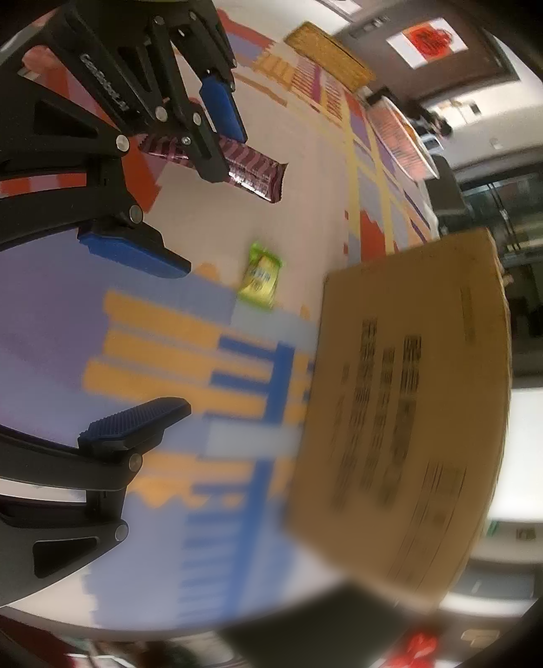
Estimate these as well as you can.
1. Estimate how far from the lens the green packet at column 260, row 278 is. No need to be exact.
About 7 inches.
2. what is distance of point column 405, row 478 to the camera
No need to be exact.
I'd say 4 inches.
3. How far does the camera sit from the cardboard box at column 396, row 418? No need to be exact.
Estimated at 5 inches.
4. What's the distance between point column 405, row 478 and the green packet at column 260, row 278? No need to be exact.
Approximately 6 inches.
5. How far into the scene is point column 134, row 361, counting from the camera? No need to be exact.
The camera is 5 inches from point column 134, row 361.
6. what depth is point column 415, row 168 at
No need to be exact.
17 inches.
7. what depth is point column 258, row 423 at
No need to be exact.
Somewhere near 7 inches.
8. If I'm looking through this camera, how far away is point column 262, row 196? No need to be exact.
That's 6 inches.
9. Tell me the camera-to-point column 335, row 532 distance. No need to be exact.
Point column 335, row 532 sits about 5 inches away.
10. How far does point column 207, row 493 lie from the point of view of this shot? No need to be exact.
6 inches.
